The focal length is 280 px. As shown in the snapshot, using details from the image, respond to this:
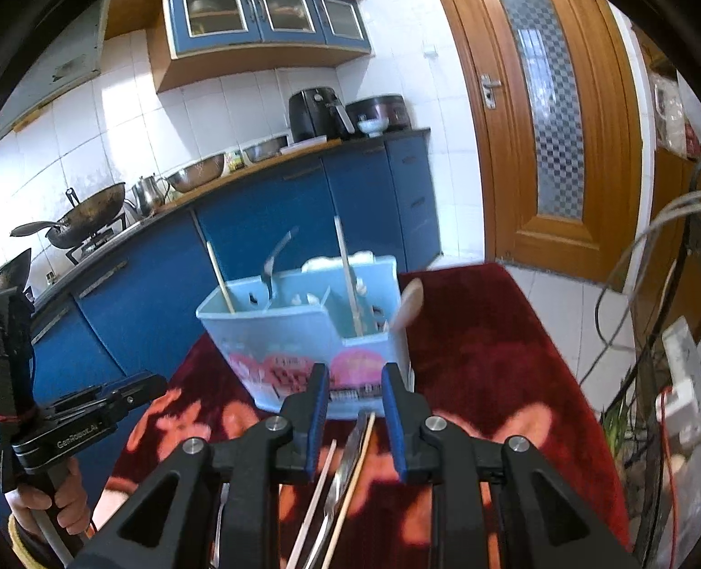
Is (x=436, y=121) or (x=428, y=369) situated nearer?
(x=428, y=369)

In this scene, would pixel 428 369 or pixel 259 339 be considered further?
pixel 428 369

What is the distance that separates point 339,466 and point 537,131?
1461 millimetres

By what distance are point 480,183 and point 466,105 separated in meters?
0.433

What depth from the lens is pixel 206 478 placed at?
5.4 centimetres

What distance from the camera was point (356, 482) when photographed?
19.4 cm

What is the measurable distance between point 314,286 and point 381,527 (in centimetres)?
22.4

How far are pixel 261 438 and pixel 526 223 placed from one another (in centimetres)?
154.9

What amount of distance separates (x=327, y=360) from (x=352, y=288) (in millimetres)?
68

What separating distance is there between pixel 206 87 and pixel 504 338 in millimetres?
1432

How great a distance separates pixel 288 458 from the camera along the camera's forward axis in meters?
0.064

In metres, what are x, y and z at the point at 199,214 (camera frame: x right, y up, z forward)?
(-0.387, 0.184, 0.627)

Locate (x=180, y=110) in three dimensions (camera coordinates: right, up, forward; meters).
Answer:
(-0.735, 0.769, 0.864)

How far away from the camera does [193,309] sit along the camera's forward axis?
0.657 meters

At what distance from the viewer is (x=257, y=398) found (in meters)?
0.292

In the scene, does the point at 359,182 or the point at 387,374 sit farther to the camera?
the point at 359,182

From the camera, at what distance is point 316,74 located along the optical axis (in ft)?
4.313

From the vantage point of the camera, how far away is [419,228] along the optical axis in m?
1.450

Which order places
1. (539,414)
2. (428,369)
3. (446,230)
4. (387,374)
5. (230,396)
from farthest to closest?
(446,230) → (230,396) → (428,369) → (539,414) → (387,374)

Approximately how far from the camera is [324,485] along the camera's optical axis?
196 mm

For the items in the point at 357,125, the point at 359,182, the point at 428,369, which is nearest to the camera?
the point at 428,369

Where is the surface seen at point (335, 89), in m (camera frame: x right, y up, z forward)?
(-0.095, 1.239, 1.449)

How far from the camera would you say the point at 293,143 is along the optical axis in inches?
47.10
